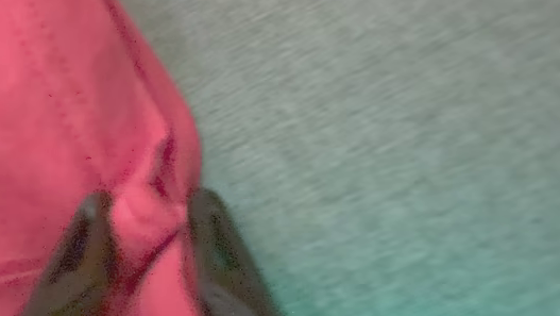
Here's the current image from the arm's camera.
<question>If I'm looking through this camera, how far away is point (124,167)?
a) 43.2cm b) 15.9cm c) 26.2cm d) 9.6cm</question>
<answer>d</answer>
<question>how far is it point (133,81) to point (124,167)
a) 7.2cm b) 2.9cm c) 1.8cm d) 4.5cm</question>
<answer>c</answer>
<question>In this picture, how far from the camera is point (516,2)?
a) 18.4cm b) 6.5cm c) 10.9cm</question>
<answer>c</answer>
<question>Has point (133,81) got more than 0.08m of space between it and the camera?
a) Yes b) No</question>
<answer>a</answer>
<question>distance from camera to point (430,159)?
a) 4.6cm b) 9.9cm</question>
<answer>b</answer>
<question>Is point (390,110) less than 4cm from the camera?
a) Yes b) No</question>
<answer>b</answer>
